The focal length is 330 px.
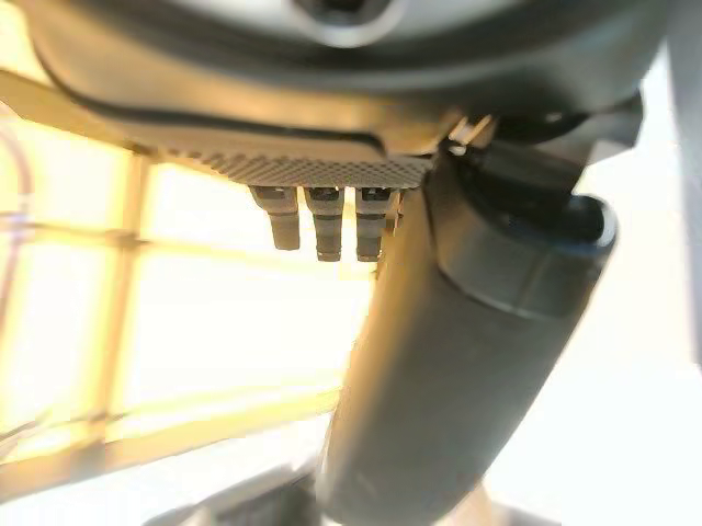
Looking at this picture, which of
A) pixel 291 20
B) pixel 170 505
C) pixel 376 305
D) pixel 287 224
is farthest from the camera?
pixel 170 505

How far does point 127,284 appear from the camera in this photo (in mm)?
489

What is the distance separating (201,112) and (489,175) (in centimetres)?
4.6

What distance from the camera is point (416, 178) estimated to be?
0.074m

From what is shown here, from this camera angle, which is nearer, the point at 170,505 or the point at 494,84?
the point at 494,84

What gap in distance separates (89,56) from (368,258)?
127 mm

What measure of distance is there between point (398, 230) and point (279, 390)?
0.651m

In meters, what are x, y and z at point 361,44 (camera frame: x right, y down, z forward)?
(0.000, -0.028, 0.040)

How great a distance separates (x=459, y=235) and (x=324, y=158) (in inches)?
1.21

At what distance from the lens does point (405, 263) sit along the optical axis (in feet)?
0.217

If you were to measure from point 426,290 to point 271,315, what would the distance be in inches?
25.17

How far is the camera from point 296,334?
70.9 centimetres

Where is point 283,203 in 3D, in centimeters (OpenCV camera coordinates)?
(-3.0, -2.8, 12.5)

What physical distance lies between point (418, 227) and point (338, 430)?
0.062 metres

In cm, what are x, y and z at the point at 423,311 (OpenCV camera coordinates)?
(1.1, 0.6, 6.3)

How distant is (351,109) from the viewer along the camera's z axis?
0.159ft

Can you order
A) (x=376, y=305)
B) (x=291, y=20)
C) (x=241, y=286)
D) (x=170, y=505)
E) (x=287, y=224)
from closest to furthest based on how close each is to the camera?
(x=291, y=20), (x=376, y=305), (x=287, y=224), (x=170, y=505), (x=241, y=286)

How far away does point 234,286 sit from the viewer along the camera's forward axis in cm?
61.1

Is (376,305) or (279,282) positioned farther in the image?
(279,282)

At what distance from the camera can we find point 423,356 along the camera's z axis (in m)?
0.067

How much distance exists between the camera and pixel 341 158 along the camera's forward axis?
0.066 meters

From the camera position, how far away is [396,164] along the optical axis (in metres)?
0.067
